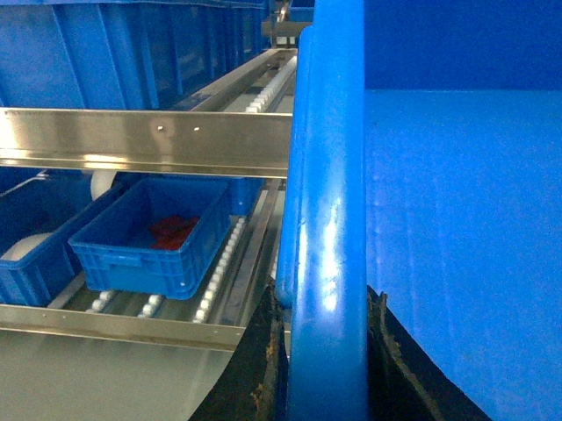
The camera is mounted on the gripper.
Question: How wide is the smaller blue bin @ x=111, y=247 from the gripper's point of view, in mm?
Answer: 407 millimeters

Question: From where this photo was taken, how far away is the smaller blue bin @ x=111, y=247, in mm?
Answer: 909 millimeters

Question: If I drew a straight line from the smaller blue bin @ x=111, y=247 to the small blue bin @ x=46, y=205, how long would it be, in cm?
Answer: 65 centimeters

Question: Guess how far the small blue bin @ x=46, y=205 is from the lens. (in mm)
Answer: 1340 millimeters

